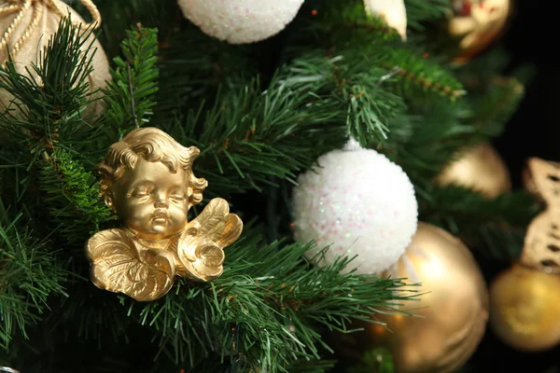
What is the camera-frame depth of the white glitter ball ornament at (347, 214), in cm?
96.9
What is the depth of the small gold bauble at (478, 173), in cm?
124.9
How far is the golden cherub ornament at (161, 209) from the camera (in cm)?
88.9
